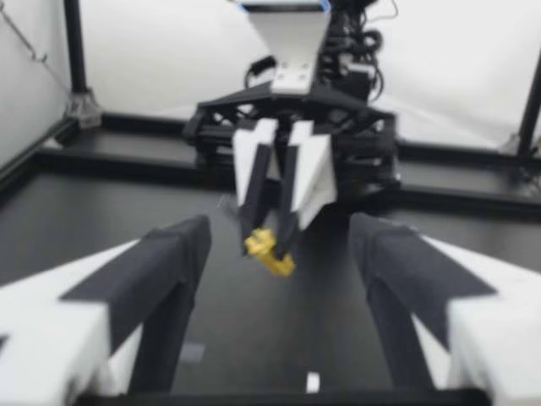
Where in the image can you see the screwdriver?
[270,251]

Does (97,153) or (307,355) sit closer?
(307,355)

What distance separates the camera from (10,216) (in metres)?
0.640

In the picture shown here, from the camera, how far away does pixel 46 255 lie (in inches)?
22.59

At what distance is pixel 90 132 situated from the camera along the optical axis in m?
0.887

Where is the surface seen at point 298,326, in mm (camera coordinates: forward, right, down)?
(503, 11, 117)

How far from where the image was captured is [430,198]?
73.6 centimetres

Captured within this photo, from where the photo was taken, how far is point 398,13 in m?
0.899

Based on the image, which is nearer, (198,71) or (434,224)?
(434,224)

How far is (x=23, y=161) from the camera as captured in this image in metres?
0.745

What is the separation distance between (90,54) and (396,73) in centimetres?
52.9

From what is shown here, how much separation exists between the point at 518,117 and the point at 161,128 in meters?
0.594

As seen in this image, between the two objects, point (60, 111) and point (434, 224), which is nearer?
point (434, 224)

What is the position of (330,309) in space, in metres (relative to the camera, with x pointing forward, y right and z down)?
(0.525, 0.042, 0.107)

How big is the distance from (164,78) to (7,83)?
28.4 cm

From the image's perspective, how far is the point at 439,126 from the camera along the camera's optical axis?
0.958 meters

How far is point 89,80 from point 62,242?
1.440 feet

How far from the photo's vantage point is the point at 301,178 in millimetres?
317
